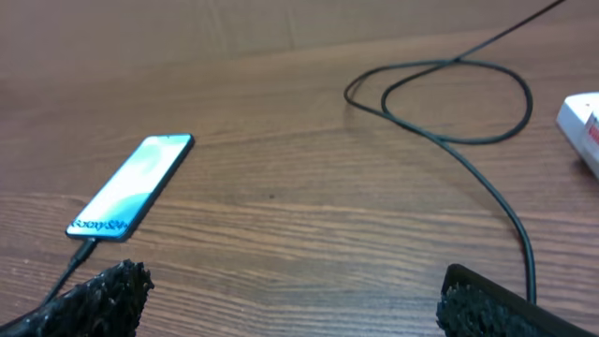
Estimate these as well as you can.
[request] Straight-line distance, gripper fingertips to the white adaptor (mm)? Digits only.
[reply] 300
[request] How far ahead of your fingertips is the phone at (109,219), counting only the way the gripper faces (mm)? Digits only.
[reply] 177
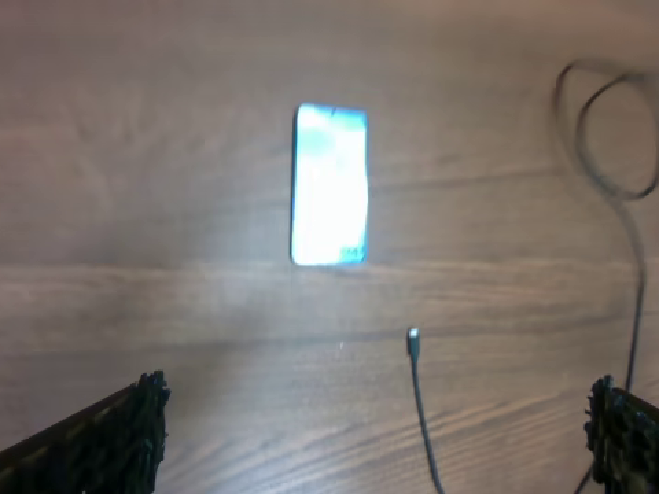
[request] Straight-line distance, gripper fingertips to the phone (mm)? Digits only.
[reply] 378
